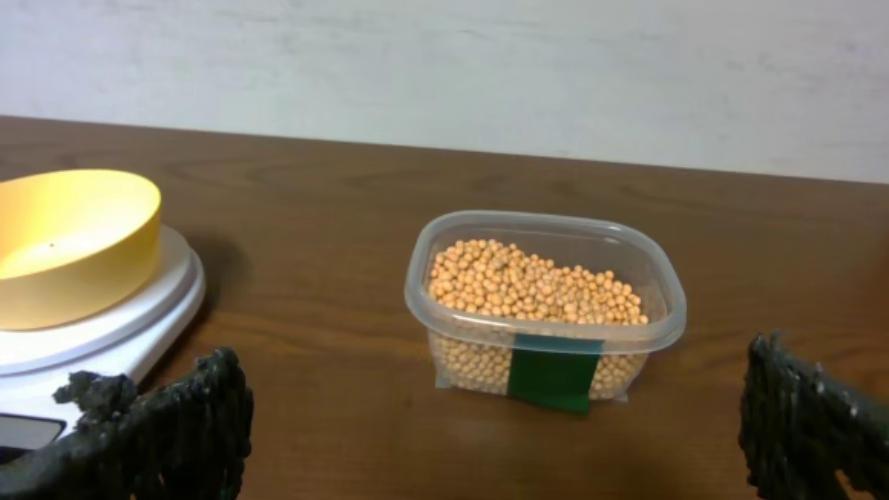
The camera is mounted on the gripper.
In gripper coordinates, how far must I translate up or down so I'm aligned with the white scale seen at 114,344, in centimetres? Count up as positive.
-10.8

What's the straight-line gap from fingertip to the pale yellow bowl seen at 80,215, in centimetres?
36.0

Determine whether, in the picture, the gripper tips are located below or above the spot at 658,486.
above

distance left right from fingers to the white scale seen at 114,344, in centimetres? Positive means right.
-21.1

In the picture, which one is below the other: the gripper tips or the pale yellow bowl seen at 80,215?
the gripper tips

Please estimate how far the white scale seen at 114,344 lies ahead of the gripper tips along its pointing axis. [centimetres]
15.1

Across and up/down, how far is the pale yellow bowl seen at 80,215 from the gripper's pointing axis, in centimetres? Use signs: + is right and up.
(-27.3, -6.2)

